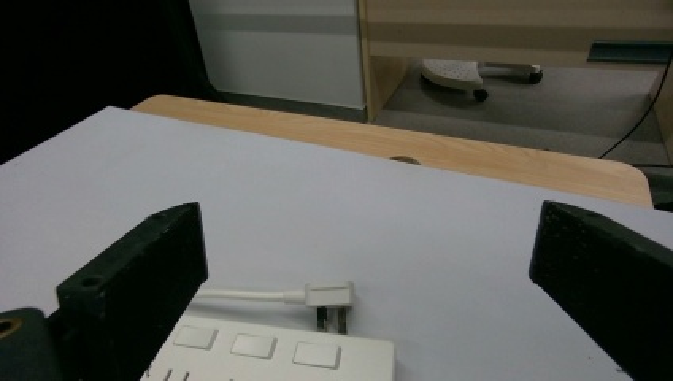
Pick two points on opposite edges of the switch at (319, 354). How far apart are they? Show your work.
Actual size ≈ 2.8 cm
Opposite edges: (296, 351), (339, 357)
Size in the image = √((339 - 296)² + (357 - 351)²) = 43 px
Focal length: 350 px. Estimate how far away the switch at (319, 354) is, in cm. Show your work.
Distance from the camera = focal length · actual size / size in the image = 350 · 2.8 / 43 = 22.8 cm
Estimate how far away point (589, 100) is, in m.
1.55
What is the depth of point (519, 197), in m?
0.34
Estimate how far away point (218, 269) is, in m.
0.31
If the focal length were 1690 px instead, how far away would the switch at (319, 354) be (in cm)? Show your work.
Distance from the camera = focal length · actual size / size in the image = 1690 · 2.8 / 43 = 110.0 cm
